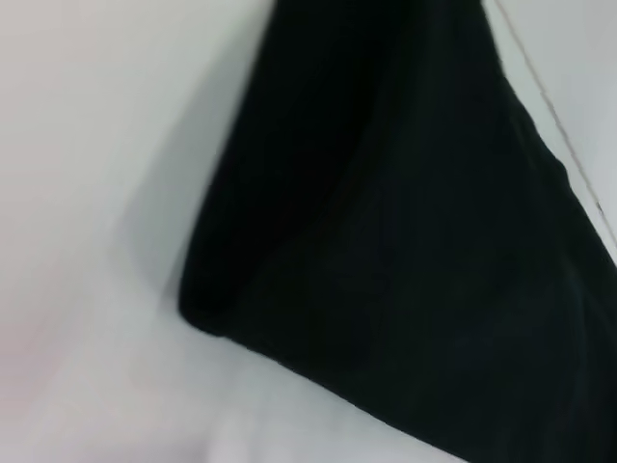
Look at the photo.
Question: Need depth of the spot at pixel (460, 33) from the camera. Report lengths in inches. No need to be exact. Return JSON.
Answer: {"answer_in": 13}

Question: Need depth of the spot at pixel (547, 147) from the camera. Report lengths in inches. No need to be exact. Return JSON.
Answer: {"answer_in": 17}

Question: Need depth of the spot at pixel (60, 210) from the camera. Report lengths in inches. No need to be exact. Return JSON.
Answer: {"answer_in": 6}

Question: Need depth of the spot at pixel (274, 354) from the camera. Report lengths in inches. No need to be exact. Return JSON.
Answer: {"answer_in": 8}

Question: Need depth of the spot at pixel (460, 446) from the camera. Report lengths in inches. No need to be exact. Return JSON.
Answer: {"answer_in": 13}

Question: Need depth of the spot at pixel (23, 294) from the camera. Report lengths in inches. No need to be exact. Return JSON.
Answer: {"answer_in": 6}

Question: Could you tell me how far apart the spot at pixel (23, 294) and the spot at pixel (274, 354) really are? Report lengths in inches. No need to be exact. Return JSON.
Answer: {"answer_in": 4}

